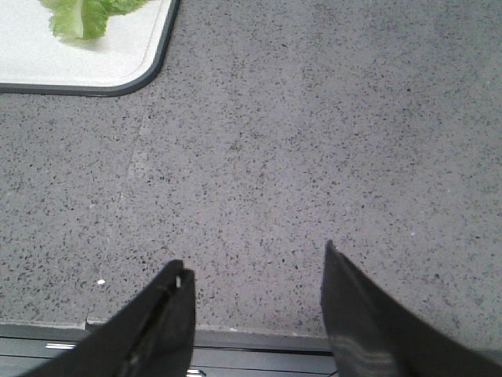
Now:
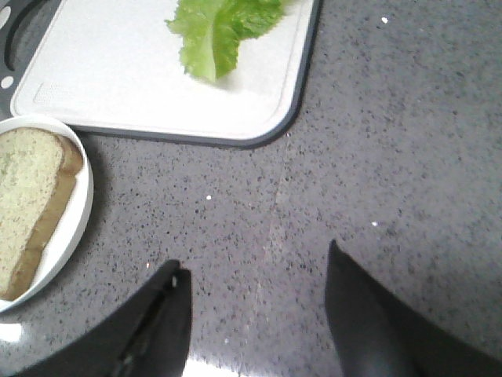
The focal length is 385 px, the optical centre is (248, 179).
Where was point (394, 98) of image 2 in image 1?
[237, 60]
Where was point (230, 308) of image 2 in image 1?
[94, 217]
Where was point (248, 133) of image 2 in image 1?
[114, 82]
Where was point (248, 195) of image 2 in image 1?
[113, 131]
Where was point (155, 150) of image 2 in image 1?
[20, 100]
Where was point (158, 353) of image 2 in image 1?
on the gripper
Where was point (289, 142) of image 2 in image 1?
[152, 91]
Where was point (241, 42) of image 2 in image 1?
[109, 17]
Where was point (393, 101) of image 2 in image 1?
[236, 62]
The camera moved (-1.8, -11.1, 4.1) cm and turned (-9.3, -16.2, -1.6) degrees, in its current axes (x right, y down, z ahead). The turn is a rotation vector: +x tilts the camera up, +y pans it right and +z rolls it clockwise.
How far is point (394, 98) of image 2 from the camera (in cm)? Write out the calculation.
Same point in image 1: (237, 60)
Lens distortion: small
Corrected for the turn = (237, 60) rotated by (9.3, 16.2, 1.6) degrees = (356, -18)
Parallax in y = -18 - 98 = -116 px
Pixels from centre = -18 - 179 = -197 px
Depth = (focal length × move down - pixels from centre × move ahead) / parallax = (385 × (-11.1) - (-197) × 4.1) / (-116) = (-4273.5 - (-807.7)) / (-116) = -3465.8 / (-116) = 29.9 cm
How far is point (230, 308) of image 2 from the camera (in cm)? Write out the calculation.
Same point in image 1: (94, 217)
Lens distortion: small
Corrected for the turn = (94, 217) rotated by (9.3, 16.2, 1.6) degrees = (211, 151)
Parallax in y = 151 - 308 = -157 px
Pixels from centre = 151 - 179 = -28 px
Depth = (focal length × move down - pixels from centre × move ahead) / parallax = (385 × (-11.1) - (-28) × 4.1) / (-157) = (-4273.5 - (-114.8)) / (-157) = -4158.7 / (-157) = 26.5 cm
